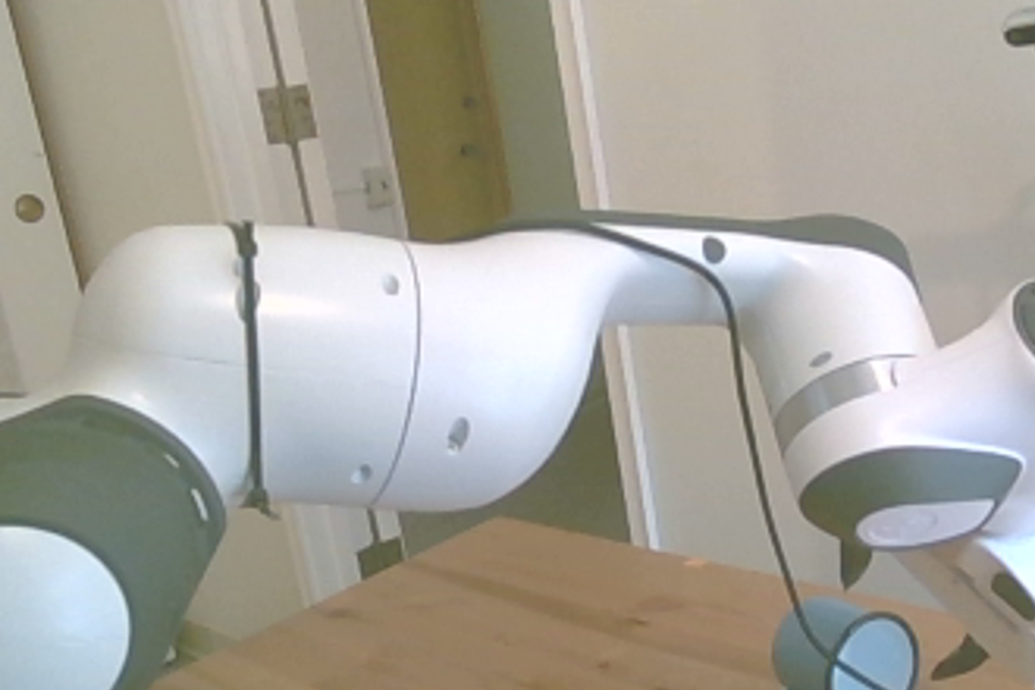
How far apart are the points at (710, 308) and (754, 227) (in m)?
0.05
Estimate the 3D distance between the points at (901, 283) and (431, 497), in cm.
28.8
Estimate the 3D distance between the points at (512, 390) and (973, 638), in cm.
43.4
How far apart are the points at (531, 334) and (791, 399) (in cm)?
18.5
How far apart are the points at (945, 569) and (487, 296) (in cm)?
40.0
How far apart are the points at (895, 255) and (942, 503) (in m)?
0.14
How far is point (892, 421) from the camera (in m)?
0.58
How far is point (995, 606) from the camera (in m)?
0.73
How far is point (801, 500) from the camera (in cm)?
60.4
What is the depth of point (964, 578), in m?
0.74
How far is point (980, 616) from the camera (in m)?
0.75
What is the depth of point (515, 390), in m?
0.46
